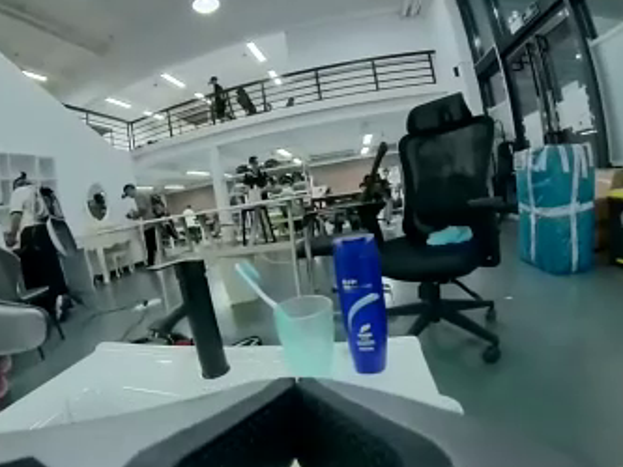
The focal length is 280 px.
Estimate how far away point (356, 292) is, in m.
0.325
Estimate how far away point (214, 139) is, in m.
5.458
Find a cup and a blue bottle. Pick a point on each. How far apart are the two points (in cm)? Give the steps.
Cup: pixel (305, 327), depth ≈ 33.2 cm
Blue bottle: pixel (354, 254), depth ≈ 32.2 cm
Offset in the image plane ≈ 10.5 cm
Depth offset = 33.2 − 32.2 = 1.0 cm
Straight-line distance = √(offset in the image plane² + depth offset²) = √(10.5² + 1.0²) = 10.5 cm
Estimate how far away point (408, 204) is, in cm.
141.1
